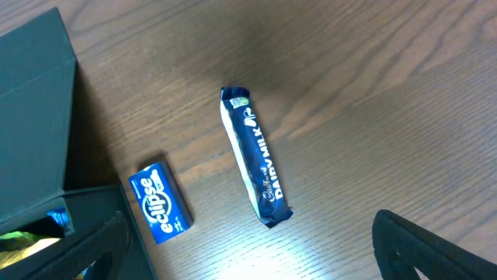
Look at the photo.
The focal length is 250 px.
Projected onto the approach axis, the distance from the fingertips to the small blue packet at <245, 136> comes to 15.9 centimeters.
